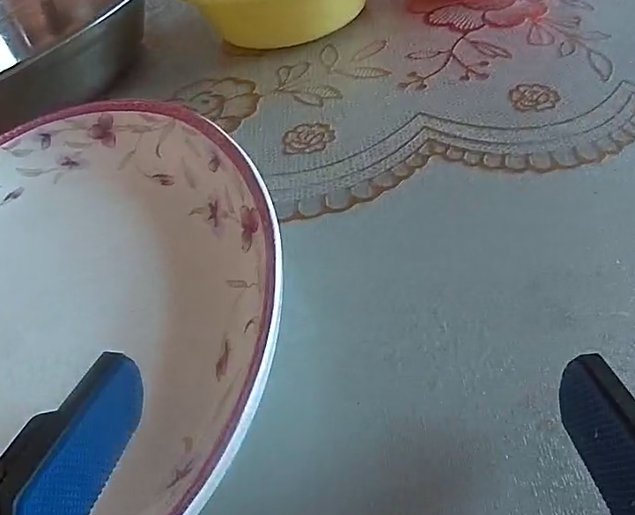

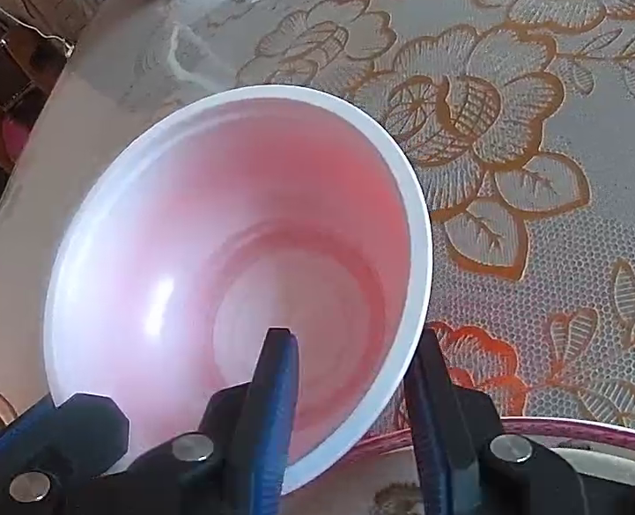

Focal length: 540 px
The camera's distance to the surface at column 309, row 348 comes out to 16 cm.
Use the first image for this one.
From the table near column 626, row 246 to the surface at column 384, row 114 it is 11 cm.
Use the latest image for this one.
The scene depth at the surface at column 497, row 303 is 17 cm.
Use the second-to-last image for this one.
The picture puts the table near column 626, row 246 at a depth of 15 cm.
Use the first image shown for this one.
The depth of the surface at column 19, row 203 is 21 cm.
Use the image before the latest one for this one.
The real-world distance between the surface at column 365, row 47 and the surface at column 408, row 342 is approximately 16 cm.
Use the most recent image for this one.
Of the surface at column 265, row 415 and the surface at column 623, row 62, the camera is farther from the surface at column 623, row 62.
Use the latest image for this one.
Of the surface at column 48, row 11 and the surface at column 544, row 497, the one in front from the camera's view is the surface at column 544, row 497.
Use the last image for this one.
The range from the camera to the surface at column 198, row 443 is 8 cm.
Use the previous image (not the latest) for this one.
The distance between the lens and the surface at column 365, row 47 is 25 cm.
